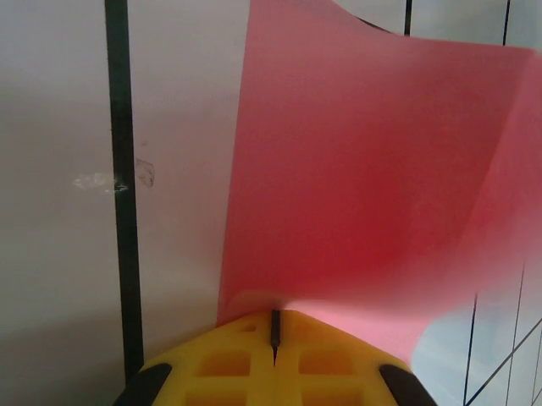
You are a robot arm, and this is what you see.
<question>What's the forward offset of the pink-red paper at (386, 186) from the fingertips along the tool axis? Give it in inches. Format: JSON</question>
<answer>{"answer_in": 1.6}</answer>
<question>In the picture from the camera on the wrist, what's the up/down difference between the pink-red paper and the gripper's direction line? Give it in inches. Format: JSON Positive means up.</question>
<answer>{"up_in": 1.0}</answer>
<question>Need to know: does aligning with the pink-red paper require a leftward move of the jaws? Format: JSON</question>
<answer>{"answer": false}</answer>
